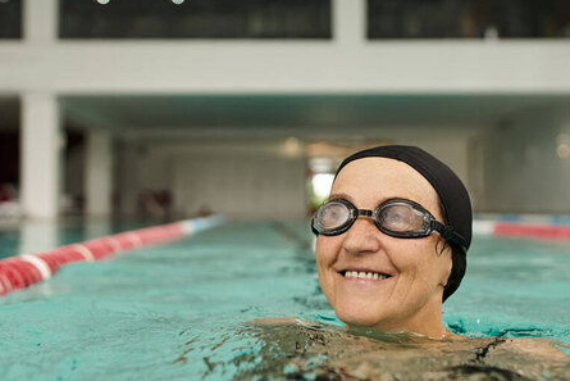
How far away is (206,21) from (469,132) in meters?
12.6

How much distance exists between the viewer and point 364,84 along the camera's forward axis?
13.9 metres

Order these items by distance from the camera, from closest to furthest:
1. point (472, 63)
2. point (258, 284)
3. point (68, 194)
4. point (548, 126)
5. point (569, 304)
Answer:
point (569, 304)
point (258, 284)
point (472, 63)
point (548, 126)
point (68, 194)

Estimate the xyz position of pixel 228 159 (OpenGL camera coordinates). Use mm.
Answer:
(-2522, 1375, -29239)

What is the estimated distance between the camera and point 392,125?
70.1 ft

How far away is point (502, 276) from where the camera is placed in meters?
4.68

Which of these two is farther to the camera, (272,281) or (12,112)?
(12,112)

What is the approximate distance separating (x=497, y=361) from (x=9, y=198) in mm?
18929

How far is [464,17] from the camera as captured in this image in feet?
47.4

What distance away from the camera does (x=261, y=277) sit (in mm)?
4533

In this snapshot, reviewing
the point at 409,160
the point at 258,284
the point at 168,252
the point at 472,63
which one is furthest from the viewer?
the point at 472,63

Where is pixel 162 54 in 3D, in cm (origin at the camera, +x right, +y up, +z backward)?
(-262, 289, -1387)

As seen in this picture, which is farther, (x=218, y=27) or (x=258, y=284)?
(x=218, y=27)

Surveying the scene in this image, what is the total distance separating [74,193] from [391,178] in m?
28.2

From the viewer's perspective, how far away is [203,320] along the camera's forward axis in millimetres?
2628

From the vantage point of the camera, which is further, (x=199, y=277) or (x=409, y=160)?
(x=199, y=277)

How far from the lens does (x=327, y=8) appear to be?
14385mm

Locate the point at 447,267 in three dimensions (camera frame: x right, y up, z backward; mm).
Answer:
(445, -210, -1814)

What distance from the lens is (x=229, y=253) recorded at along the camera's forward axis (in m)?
6.61

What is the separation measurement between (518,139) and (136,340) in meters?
19.4

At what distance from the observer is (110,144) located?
21.6m

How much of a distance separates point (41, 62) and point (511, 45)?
9.93m

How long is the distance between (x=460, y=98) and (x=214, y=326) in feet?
45.9
